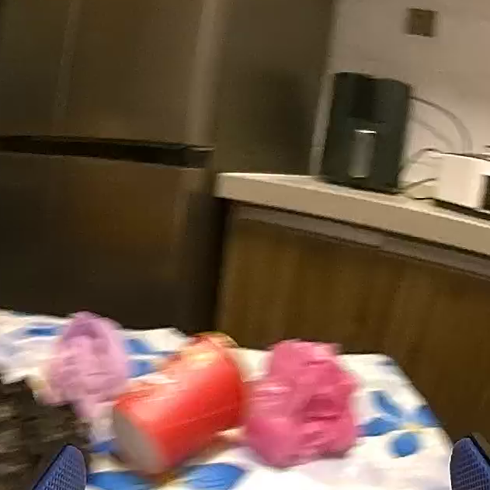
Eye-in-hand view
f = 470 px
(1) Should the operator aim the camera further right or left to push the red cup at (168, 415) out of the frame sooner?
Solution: right
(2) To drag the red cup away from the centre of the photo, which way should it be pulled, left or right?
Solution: left
